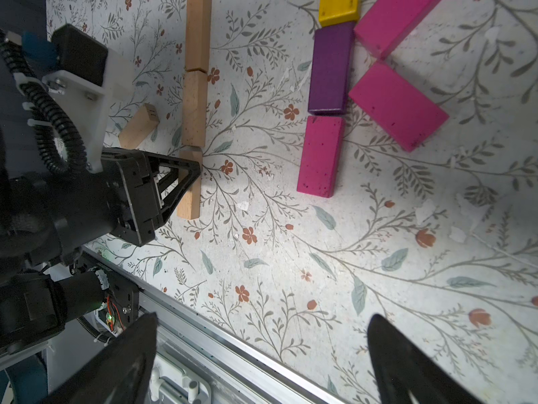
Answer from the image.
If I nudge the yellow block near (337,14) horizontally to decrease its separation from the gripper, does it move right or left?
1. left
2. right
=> 1
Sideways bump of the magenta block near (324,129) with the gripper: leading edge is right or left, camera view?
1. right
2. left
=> 1
